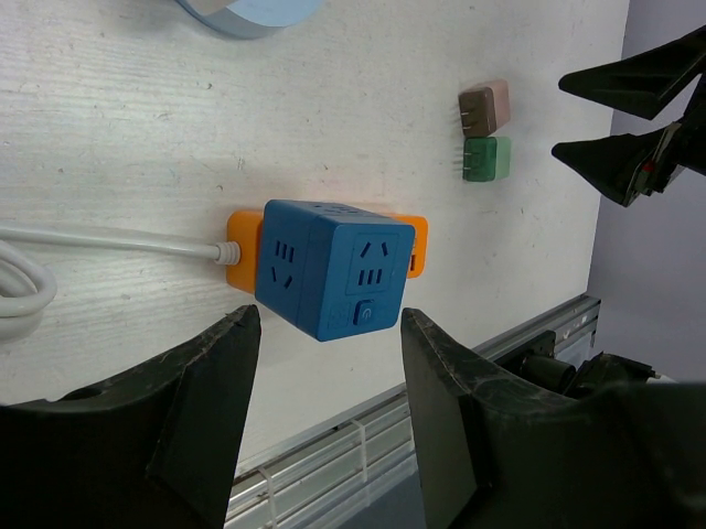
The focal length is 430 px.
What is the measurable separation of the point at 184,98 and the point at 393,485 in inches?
15.92

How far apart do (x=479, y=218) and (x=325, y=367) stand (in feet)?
0.76

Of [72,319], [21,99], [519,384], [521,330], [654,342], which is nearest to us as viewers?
[519,384]

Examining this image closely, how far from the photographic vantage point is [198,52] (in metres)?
0.23

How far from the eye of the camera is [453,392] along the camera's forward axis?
0.08m

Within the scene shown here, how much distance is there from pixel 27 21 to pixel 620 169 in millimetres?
435

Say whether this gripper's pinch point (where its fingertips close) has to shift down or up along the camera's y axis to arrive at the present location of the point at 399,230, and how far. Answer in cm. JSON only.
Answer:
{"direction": "up", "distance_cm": 3.6}

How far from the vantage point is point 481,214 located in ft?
1.50

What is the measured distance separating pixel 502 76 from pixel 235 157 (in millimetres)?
313

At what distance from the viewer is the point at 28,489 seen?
0.05 meters

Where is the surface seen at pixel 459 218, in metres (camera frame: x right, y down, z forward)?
(0.114, -0.049, 0.429)

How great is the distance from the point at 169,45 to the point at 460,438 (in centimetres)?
23.4

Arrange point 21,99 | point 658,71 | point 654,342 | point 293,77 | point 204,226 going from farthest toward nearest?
1. point 654,342
2. point 658,71
3. point 293,77
4. point 204,226
5. point 21,99

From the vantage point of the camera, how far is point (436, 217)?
1.324 feet

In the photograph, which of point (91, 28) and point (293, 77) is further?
point (293, 77)

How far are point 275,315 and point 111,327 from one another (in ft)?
0.34

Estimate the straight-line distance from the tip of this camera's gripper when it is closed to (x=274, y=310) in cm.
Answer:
8.9

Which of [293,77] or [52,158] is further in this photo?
[293,77]

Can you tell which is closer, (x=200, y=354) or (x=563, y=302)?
(x=200, y=354)

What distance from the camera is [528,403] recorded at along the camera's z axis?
0.07 metres

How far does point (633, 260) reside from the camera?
723 millimetres

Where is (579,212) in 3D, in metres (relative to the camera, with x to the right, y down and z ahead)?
(0.353, -0.085, 0.646)

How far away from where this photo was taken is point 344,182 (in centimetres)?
31.8

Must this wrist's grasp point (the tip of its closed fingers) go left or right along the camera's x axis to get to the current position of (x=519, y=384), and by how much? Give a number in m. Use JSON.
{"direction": "right", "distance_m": 0.039}

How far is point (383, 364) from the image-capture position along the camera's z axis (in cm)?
39.2

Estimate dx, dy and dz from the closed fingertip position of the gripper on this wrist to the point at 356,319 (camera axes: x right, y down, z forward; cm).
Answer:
(1.1, 0.9, 6.9)

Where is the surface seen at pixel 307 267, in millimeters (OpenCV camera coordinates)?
(-18, -1, 209)
